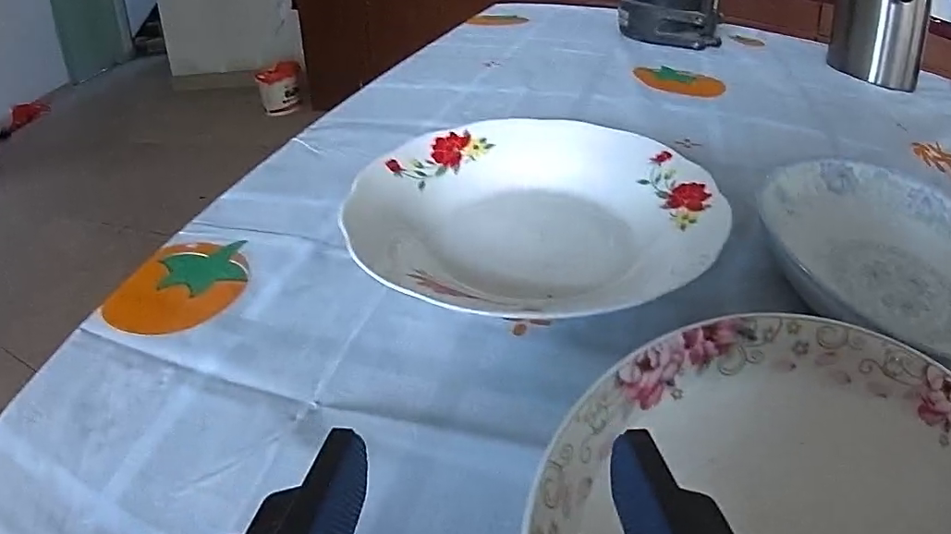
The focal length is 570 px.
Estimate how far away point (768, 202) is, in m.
0.25
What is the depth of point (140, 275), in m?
0.27
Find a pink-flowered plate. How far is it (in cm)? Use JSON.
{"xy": [830, 440], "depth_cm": 16.4}
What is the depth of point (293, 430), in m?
0.19
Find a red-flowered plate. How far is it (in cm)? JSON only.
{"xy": [522, 219], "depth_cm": 28.6}
